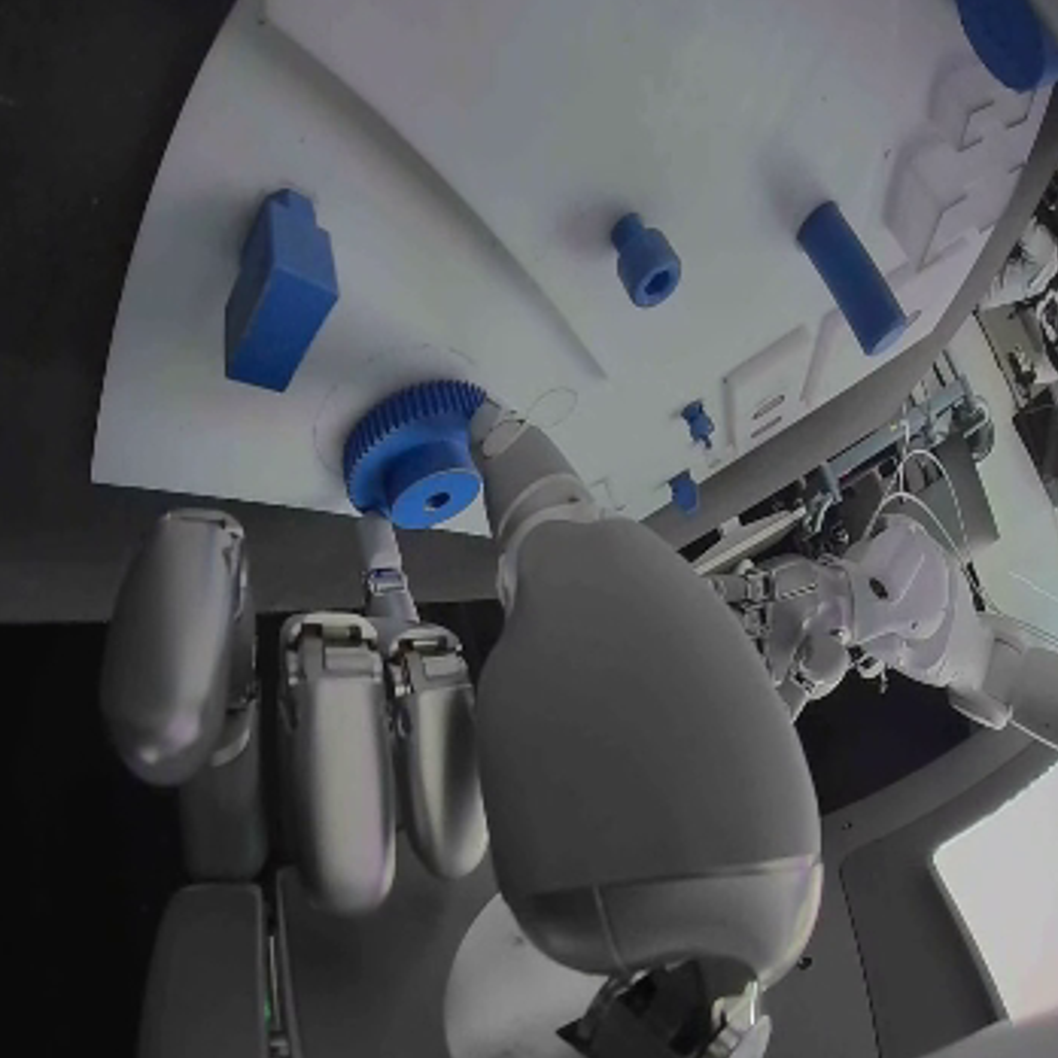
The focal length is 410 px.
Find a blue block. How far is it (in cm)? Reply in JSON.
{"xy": [275, 290], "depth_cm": 5.1}
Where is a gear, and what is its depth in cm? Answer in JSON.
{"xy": [411, 448], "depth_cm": 13.1}
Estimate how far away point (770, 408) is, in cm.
22.2
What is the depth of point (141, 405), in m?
0.080
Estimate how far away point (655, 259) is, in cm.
7.1
